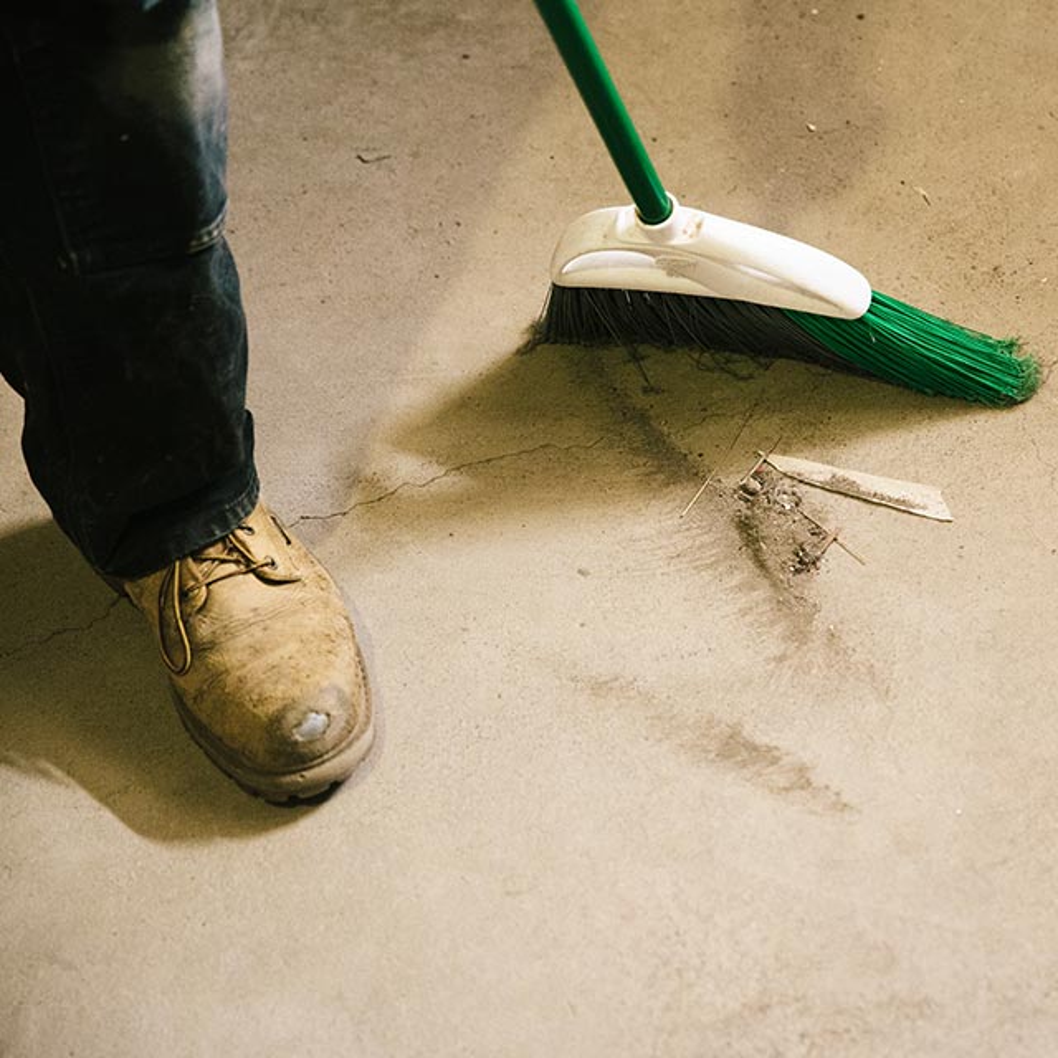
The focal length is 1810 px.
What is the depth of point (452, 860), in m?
1.06
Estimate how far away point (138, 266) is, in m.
0.97
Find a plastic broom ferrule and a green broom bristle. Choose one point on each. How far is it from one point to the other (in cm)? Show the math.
Plastic broom ferrule: pixel (706, 262), depth ≈ 118.4 cm
Green broom bristle: pixel (804, 336), depth ≈ 121.6 cm
Difference across the image ≈ 8.2 cm
Depth difference = 121.6 − 118.4 = 3.2 cm
Total distance = √(difference across the image² + depth difference²) = √(8.2² + 3.2²) = 8.8 cm
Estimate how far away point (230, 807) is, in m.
1.09
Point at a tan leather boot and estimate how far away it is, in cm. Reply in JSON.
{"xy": [262, 660], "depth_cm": 108.2}
